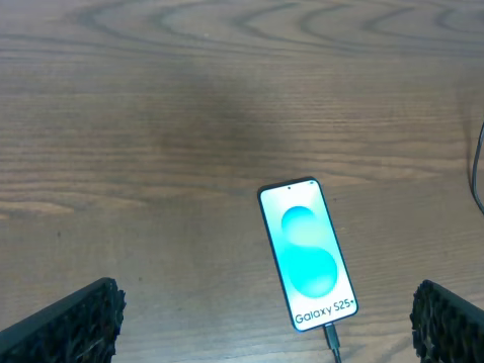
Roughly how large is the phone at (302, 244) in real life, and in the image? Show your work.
Real span ≈ 16.0 cm
Endpoints: (283, 182), (327, 322)
Span in pixels = √((327 − 283)² + (322 − 182)²) = 147 px
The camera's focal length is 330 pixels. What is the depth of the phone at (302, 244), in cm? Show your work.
Depth = focal length × real span / span in pixels = 330 × 16.0 / 147 = 35.9 cm
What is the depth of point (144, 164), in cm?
36.9
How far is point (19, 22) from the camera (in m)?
0.394
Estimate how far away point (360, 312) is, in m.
0.363
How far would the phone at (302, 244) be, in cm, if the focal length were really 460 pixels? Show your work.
Depth = focal length × real span / span in pixels = 460 × 16.0 / 147 = 50.1 cm
